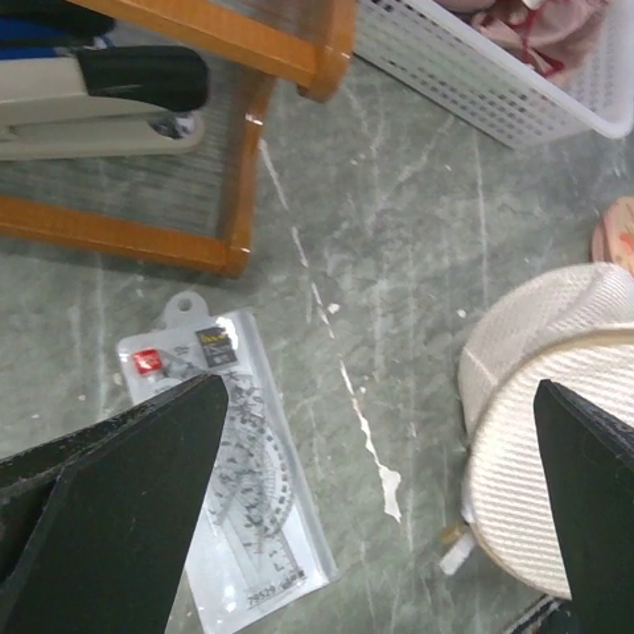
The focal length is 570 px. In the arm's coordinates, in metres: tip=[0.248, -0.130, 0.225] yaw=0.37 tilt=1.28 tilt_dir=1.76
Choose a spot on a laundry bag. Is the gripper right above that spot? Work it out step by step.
Laundry bag: at (579, 330)
Where the gripper would land: (197, 461)
Error right in the picture ≈ 0.140 m
Error up in the picture ≈ 0.057 m
Picture right, in the arm's axes = (cos(yaw), sin(yaw)) = (cos(0.37), sin(0.37)) = (0.932, 0.362)
Picture up, in the arm's axes = (-sin(yaw), cos(yaw)) = (-0.362, 0.932)
Move = error right × picture right + error up × picture up = 0.140 × (0.932, 0.362) + 0.057 × (-0.362, 0.932) = (0.110, 0.104) m
New position = tip + move = (0.248, -0.130) + (0.110, 0.104) = (0.358, -0.026) m
Distance to move = √(0.110² + 0.104²) = 0.151 m
Lined up (within 0.02 m)? 0.151 ≥ 0.02, so no
